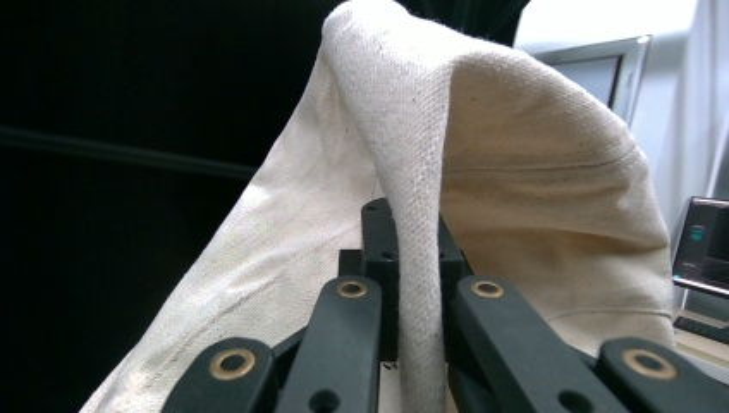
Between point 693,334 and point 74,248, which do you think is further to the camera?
point 693,334

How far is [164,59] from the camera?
984 mm

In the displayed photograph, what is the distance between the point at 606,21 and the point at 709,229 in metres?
0.851

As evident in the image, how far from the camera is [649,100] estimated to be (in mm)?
1216

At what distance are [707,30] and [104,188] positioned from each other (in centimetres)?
190.7

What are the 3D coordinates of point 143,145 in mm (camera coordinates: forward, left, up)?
(998, 591, 163)

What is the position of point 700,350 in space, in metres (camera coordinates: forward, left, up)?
(1.103, -0.999, -0.427)

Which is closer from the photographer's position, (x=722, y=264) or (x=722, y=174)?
(x=722, y=264)

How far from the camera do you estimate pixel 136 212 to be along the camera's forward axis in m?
1.022

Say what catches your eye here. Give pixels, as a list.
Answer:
- cap (480, 198)

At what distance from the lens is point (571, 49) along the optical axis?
53.70 inches

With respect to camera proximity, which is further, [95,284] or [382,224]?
[95,284]

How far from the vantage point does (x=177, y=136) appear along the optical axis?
103.9 centimetres

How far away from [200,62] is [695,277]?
6.092 feet

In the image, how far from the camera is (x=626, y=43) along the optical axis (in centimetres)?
124.9

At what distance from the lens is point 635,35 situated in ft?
4.081

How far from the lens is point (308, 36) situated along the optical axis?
1.180 metres
